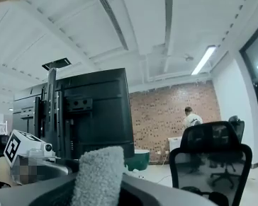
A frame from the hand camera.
Prompt: Compute the depth of pixel <50, 48> in camera coordinates. (in m) Digits only.
Response: 1.68

Prompt: does the camera sit more than 2 m from pixel <85, 136>
True or false?
Response: False

Prompt: Could you estimate how far pixel <161, 165> is from the camera? (in m) Digits only.
Response: 3.12

Prompt: Range to pixel <173, 88>? (in m) Digits only.
Response: 3.70

Prompt: Relative to the camera, is pixel <148, 45> nearer than pixel <126, 137>? True or false?
Response: False

